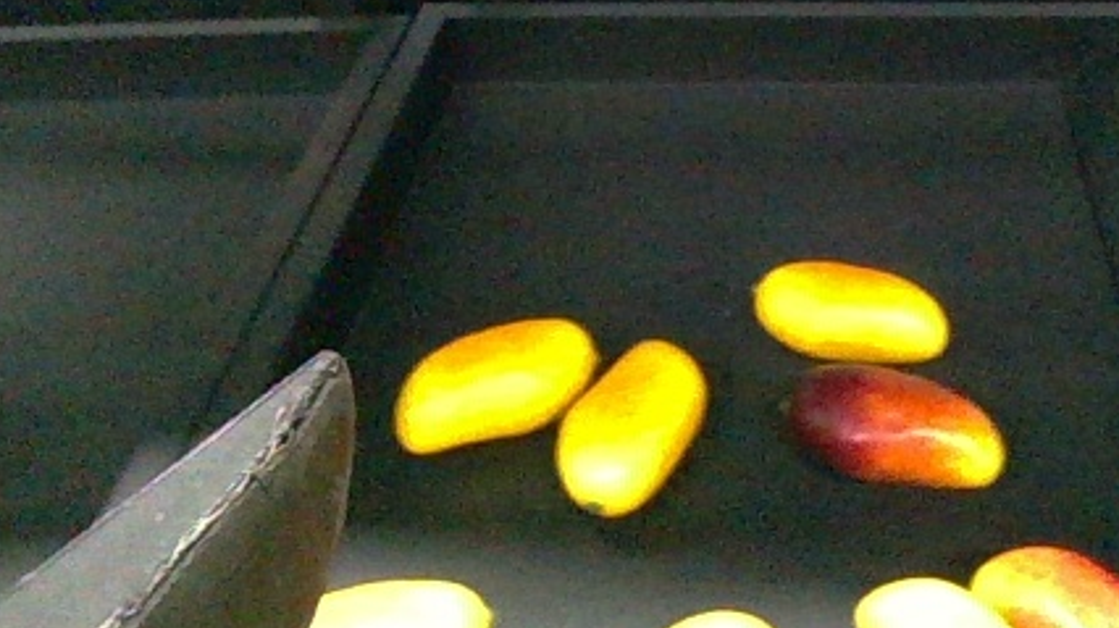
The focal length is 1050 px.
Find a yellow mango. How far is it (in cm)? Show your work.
Pixel: (497, 382)
Endpoints: (397, 403), (598, 361)
Apparent size = sqrt((598 - 397)^2 + (403 - 361)^2) = 205 px
True size ≈ 11.6 cm
Distance = focal length * true size / apparent size = 1050 * 11.6 / 205 = 59.4 cm
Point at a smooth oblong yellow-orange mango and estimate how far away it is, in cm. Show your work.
Pixel: (836, 311)
Endpoints: (754, 308), (943, 315)
Apparent size = sqrt((943 - 754)^2 + (315 - 308)^2) = 189 px
True size ≈ 11.7 cm
Distance = focal length * true size / apparent size = 1050 * 11.7 / 189 = 65.0 cm
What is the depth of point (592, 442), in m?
0.549
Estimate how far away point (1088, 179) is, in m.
0.801
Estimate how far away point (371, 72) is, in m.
0.845
